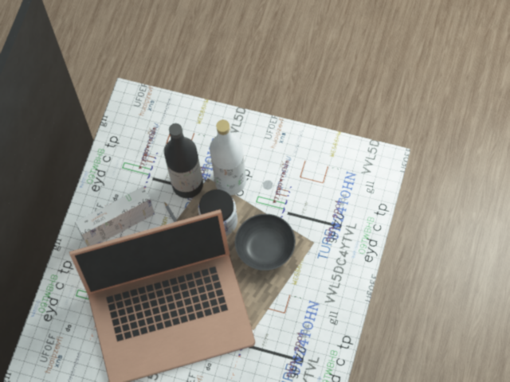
**Question:** Point <379, 10> or the box located at <115, 217>: which one is farther away from the camera? Tell me briefly.
**Answer:** Point <379, 10>, it's more distant.

**Question:** From the bowl located at <264, 241>, how far is the box located at <115, 217> in cm? Tell me briefly.
**Answer:** The distance is about 35 centimetres.

**Question:** the depth at the bowl located at <264, 241> in cm? Tell me briefly.
**Answer:** Approximately 294 centimetres.

